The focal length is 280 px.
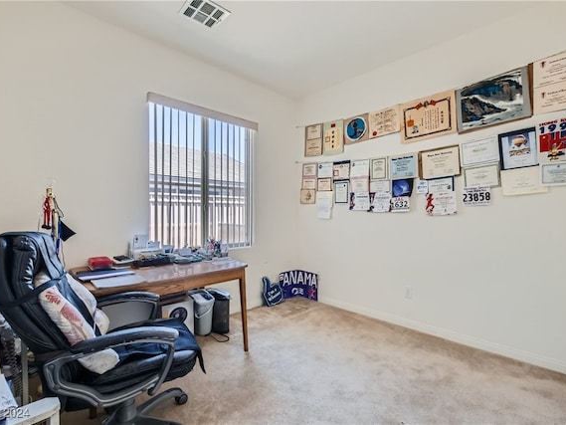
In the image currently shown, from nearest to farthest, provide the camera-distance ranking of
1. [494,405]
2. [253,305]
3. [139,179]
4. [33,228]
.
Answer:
1. [494,405]
2. [33,228]
3. [139,179]
4. [253,305]

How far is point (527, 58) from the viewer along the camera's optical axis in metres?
2.14

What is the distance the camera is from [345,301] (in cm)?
335

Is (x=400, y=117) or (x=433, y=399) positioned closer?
(x=433, y=399)

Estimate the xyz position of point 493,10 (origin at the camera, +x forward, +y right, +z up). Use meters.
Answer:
(2.16, 1.64, 1.57)

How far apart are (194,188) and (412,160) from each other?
2208 mm

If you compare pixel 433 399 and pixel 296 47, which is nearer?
pixel 433 399

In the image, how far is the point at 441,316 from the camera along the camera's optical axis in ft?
8.49

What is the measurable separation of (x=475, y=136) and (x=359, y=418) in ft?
7.61

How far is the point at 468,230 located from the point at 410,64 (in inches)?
67.7

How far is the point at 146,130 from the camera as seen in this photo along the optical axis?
8.54 feet

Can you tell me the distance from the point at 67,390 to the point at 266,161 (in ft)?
9.28

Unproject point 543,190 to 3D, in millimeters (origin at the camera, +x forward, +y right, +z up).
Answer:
(2061, 1944, 164)

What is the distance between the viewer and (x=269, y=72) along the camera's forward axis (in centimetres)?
317

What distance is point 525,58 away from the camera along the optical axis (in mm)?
2152

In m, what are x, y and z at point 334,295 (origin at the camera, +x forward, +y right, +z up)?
(3.47, 0.64, -1.01)

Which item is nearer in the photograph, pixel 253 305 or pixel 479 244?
pixel 479 244

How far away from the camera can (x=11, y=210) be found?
6.57 ft

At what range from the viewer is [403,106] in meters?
2.85

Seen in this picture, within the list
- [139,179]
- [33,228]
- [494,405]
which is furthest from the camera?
[139,179]

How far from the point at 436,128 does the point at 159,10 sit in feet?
8.32

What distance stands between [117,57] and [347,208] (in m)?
2.65

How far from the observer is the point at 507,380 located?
6.26 ft
